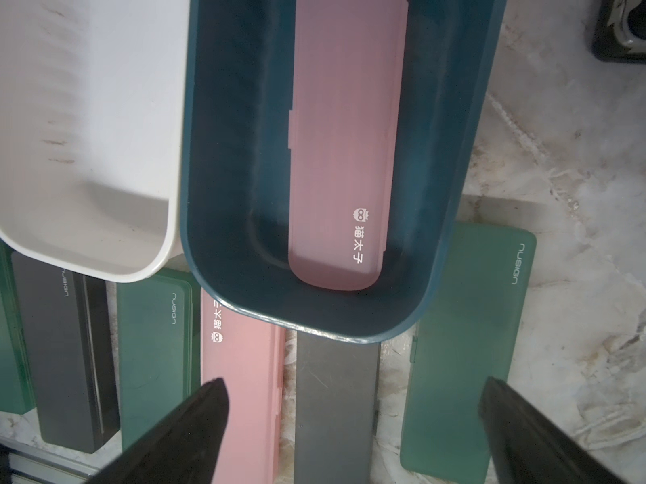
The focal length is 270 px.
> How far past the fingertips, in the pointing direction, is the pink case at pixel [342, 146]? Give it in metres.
0.134 m
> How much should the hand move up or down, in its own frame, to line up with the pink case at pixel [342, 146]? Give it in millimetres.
58 mm up
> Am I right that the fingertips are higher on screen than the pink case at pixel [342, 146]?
No
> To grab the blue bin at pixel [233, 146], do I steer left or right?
Left
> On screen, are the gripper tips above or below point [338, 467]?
Above
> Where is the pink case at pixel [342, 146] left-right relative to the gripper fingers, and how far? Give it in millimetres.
11 mm left
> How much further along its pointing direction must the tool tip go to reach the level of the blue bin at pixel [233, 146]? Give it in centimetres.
14.1 cm
